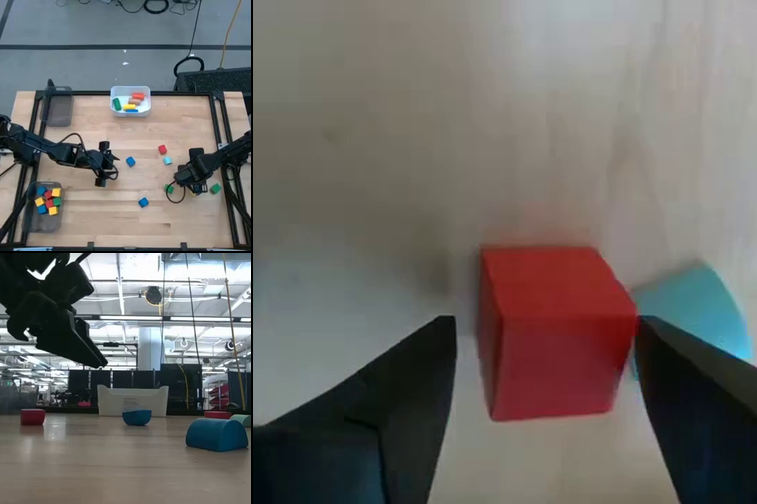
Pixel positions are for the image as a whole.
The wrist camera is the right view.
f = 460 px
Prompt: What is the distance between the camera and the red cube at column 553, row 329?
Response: 92 mm

